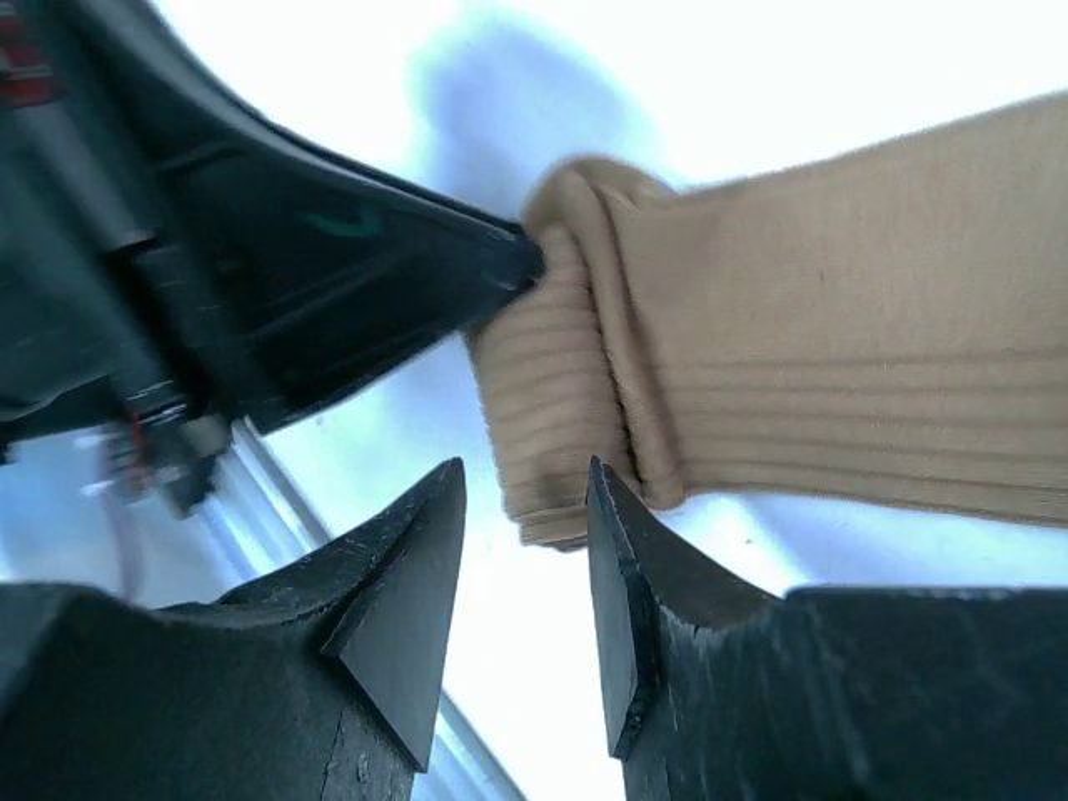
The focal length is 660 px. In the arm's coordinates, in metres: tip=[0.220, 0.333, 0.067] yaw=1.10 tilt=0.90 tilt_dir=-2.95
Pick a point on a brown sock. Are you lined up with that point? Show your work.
Brown sock: at (843, 326)
Spot straight below the gripper: (621, 439)
Error right in the image ≈ 0.050 m
Error up in the image ≈ 0.032 m
Image right, in the arm's axes = (cos(yaw), sin(yaw)) = (cos(1.10), sin(1.10)) = (0.454, 0.891)
Image up, in the arm's axes = (-sin(yaw), cos(yaw)) = (-0.891, 0.454)
Move = error right · image right + error up · image up = 0.050 · (0.454, 0.891) + 0.032 · (-0.891, 0.454) = (-0.006, 0.059) m
New position = tip + move = (0.220, 0.333) + (-0.006, 0.059) = (0.214, 0.392) m
Distance to move = √((-0.006)² + 0.059²) = 0.059 m
Lined up (within 0.02 m)? 0.059 ≥ 0.02, so no
